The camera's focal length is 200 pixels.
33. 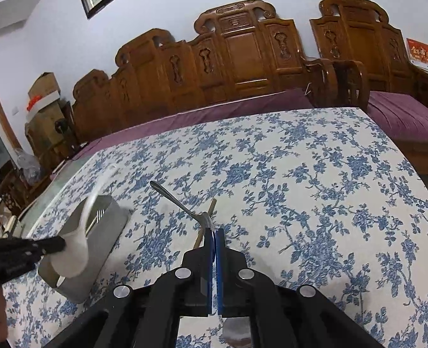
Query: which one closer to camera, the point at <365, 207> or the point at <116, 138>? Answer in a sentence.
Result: Of the point at <365, 207> and the point at <116, 138>, the camera is closer to the point at <365, 207>.
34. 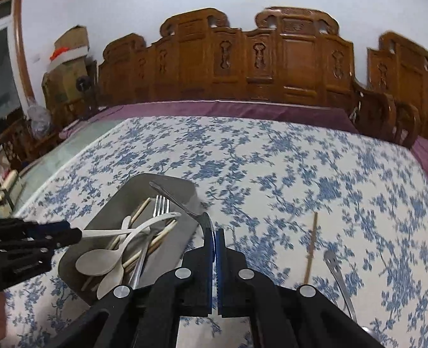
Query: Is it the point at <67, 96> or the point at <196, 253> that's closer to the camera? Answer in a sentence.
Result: Between the point at <67, 96> and the point at <196, 253>, the lens is nearest to the point at <196, 253>.
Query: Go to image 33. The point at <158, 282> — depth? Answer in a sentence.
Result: The scene depth at the point at <158, 282> is 2.7 inches.
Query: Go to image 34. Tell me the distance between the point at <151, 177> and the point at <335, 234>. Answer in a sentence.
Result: The vector from the point at <151, 177> to the point at <335, 234> has a length of 11.6 inches.
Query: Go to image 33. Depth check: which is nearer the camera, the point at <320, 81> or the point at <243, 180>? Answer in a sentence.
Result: Depth-wise, of the point at <320, 81> and the point at <243, 180>, the nearer is the point at <243, 180>.
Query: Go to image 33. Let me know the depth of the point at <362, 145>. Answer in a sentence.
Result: Along the camera's viewing axis, the point at <362, 145> is 12.5 inches out.
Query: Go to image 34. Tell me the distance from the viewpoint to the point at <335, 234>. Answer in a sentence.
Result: Relative to the camera, the point at <335, 234> sits at a depth of 9.1 inches.
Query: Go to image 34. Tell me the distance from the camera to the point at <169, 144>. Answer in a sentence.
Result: The z-distance from the camera to the point at <169, 144> is 19.7 inches.
